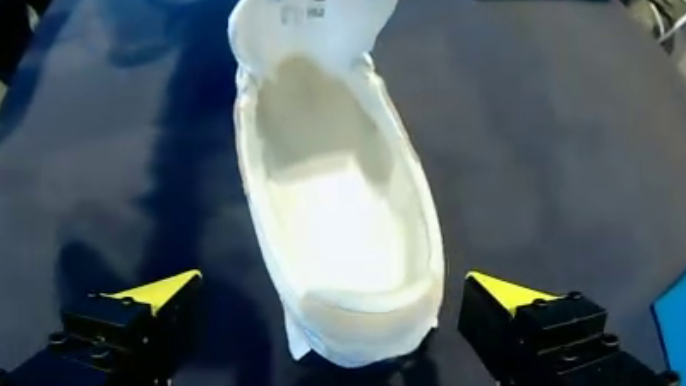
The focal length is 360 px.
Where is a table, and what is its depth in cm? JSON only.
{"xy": [570, 122], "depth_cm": 30.0}
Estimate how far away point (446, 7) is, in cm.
39.4
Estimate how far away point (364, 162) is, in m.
0.248
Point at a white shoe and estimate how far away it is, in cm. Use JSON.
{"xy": [338, 170], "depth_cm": 24.9}
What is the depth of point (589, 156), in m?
0.278
